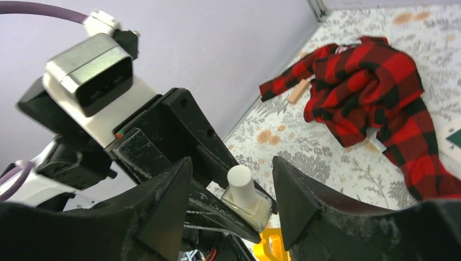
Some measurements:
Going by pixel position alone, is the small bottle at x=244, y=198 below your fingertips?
Yes
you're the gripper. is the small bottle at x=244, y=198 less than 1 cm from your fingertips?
No
